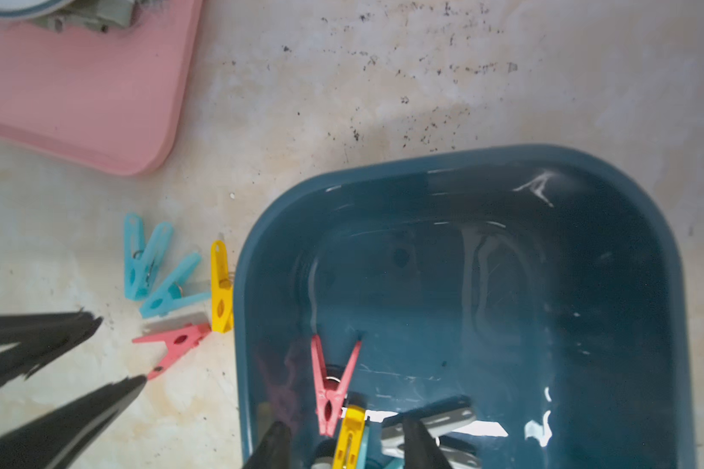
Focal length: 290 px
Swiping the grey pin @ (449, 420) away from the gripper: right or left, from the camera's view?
Right
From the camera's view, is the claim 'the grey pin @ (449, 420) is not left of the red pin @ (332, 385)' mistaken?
No
